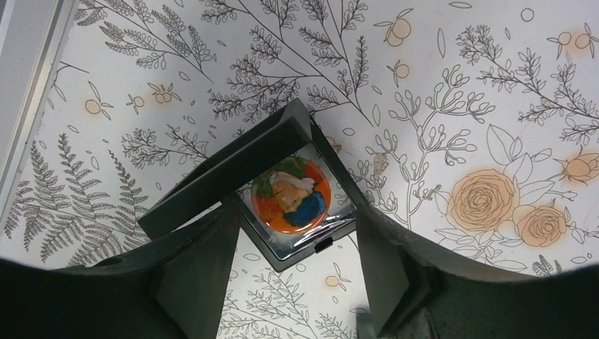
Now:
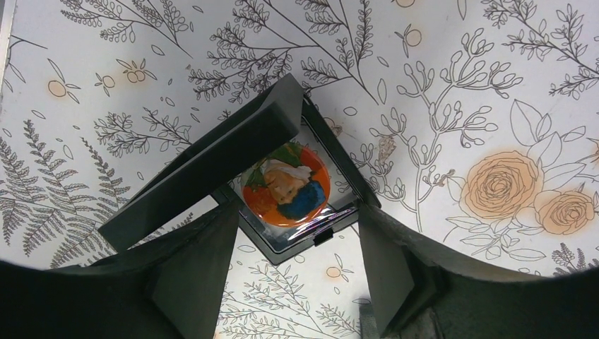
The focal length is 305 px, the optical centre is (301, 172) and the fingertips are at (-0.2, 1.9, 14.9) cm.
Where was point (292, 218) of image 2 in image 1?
[296, 226]
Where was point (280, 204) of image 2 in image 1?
[286, 212]
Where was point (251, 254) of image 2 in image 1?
[255, 262]
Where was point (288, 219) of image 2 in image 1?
[292, 227]
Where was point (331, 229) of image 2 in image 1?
[331, 238]
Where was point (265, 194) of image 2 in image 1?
[273, 203]
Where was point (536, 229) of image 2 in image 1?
[516, 242]
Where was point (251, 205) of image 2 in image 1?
[259, 213]
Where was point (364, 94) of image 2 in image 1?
[360, 117]
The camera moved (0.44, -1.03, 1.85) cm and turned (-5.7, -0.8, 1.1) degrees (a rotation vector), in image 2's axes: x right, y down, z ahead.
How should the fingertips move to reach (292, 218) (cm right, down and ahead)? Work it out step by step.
In image 1: (296, 226)
Lens distortion: small
With the camera's turn undone = (296, 226) rotated by (5.7, 0.8, -1.1) degrees = (301, 195)
Disparity in y = 195 - 218 = -23 px
Pixels from centre = 195 - 172 = 23 px
Depth = (focal length * move down - pixels from centre * move ahead) / disparity = (305 * (-1.03) - 23 * 1.85) / (-23) = (-314.15 - 42.55) / (-23) = -356.7 / (-23) = 15.5 cm
Right of the camera = (x - centre x) * depth / focal length = (292 - 301) * 15.5 / 305 = -0.5 cm
Down from the camera = (y - centre y) * depth / focal length = (218 - 172) * 15.5 / 305 = 2.3 cm
From the fingertips = (right, down, depth) - fingertips = (-0.5, 2.3, 15.5) - (-0.2, 1.9, 14.9) = (-0.3, 0.4, 0.6) cm
Between the fingers? yes
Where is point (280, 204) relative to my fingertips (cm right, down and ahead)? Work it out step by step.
In image 1: (286, 212)
Lens distortion: small
With the camera's turn undone = (286, 212) rotated by (5.7, 0.8, -1.1) degrees = (291, 182)
Disparity in y = 182 - 204 = -22 px
Pixels from centre = 182 - 172 = 10 px
Depth = (focal length * move down - pixels from centre * move ahead) / disparity = (305 * (-1.03) - 10 * 1.85) / (-22) = (-314.15 - 18.5) / (-22) = -332.65 / (-22) = 15.1 cm
Right of the camera = (x - centre x) * depth / focal length = (280 - 301) * 15.1 / 305 = -1.0 cm
Down from the camera = (y - centre y) * depth / focal length = (204 - 172) * 15.1 / 305 = 1.6 cm
From the fingertips = (right, down, depth) - fingertips = (-1.0, 1.6, 15.1) - (-0.2, 1.9, 14.9) = (-0.8, -0.3, 0.2) cm
Between the fingers? yes
